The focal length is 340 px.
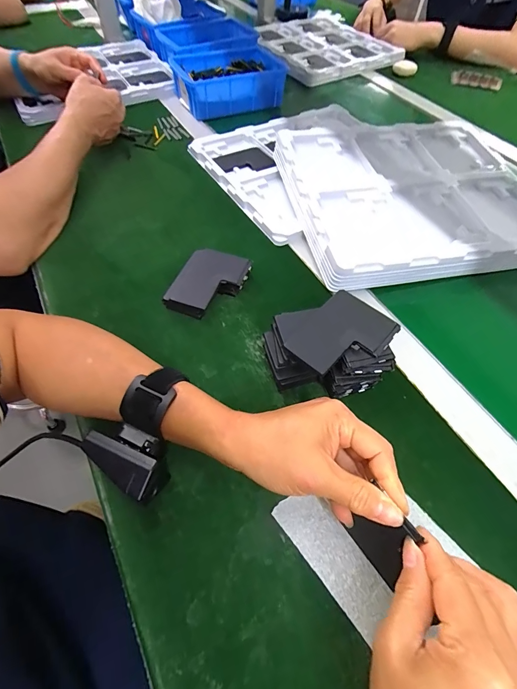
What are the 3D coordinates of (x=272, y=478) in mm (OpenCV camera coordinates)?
(9, 87, 221)

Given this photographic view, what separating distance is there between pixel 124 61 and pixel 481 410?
89.1 cm

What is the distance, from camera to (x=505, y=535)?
277 mm

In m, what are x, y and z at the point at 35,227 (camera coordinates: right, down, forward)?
(-0.260, -0.136, 0.382)

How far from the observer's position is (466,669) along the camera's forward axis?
6.05 inches

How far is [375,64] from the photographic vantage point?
2.396 feet

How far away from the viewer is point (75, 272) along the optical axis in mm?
403

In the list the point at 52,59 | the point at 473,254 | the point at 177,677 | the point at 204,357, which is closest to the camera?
the point at 177,677

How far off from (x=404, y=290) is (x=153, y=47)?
2.447 feet

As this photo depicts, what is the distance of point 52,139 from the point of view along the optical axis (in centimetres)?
39.8

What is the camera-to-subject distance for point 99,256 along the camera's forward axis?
419 mm

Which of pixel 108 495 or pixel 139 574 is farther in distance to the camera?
pixel 108 495

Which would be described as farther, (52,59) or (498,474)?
(52,59)

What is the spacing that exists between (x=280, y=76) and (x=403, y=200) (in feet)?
1.193

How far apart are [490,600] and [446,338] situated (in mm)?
298

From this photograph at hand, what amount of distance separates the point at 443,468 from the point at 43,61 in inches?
28.62

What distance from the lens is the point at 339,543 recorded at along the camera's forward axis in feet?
0.863

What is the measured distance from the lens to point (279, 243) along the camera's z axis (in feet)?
1.449

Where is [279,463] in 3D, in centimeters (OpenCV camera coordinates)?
(1.3, 7.8, 22.0)

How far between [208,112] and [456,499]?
0.683m

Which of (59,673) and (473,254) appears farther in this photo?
(473,254)

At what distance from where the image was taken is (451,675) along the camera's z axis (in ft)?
0.510

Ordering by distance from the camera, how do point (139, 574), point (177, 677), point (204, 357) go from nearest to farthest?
1. point (177, 677)
2. point (139, 574)
3. point (204, 357)
